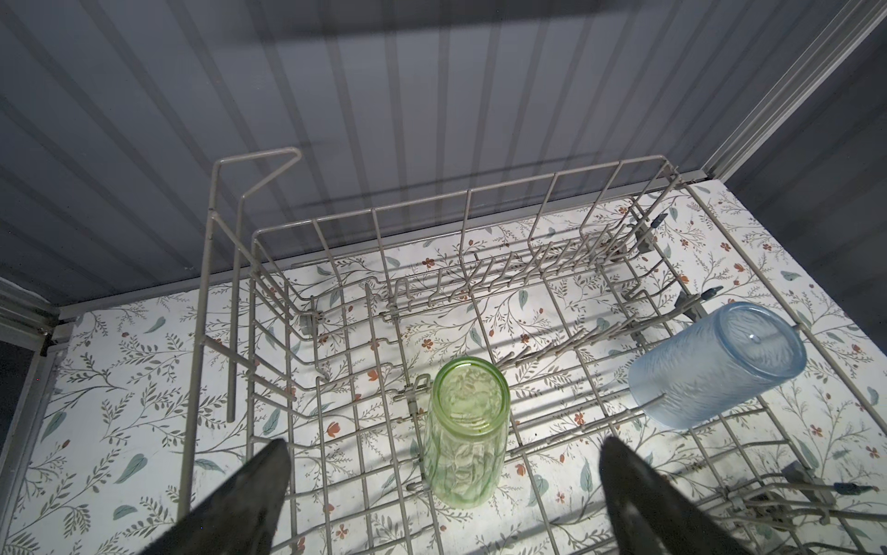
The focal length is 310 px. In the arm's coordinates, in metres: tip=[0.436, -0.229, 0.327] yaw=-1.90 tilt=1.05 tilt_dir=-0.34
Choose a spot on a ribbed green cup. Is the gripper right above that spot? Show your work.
Ribbed green cup: pixel (468, 433)
Spot straight below the gripper: (435, 484)
Gap right in the image ≈ 0.022 m
Gap up in the image ≈ 0.026 m
Image right, in the arm's axes = (cos(yaw), sin(yaw)) = (cos(-1.90), sin(-1.90)) = (-0.323, -0.946)
Image up, in the arm's axes = (-sin(yaw), cos(yaw)) = (0.946, -0.323)
Move = gap right × image right + gap up × image up = 0.022 × (-0.323, -0.946) + 0.026 × (0.946, -0.323) = (0.017, -0.029) m
Goal = tip + move = (0.436, -0.229) + (0.017, -0.029) = (0.453, -0.258) m
Length of the move = √(0.017² + (-0.029)²) = 0.034 m
Lined up (within 0.02 m)? 0.034 ≥ 0.02, so no
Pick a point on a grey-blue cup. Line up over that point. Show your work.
Grey-blue cup: pixel (710, 366)
Spot straight below the gripper: (435, 484)
Gap right in the image ≈ 0.241 m
Gap up in the image ≈ 0.079 m
Image right, in the arm's axes = (cos(yaw), sin(yaw)) = (cos(-1.90), sin(-1.90)) = (-0.323, -0.946)
Image up, in the arm's axes = (-sin(yaw), cos(yaw)) = (0.946, -0.323)
Move = gap right × image right + gap up × image up = 0.241 × (-0.323, -0.946) + 0.079 × (0.946, -0.323) = (-0.003, -0.254) m
Goal = tip + move = (0.436, -0.229) + (-0.003, -0.254) = (0.433, -0.483) m
Length of the move = √((-0.003)² + (-0.254)²) = 0.254 m
Lined up before the move (within 0.02 m)? 0.254 ≥ 0.02, so no
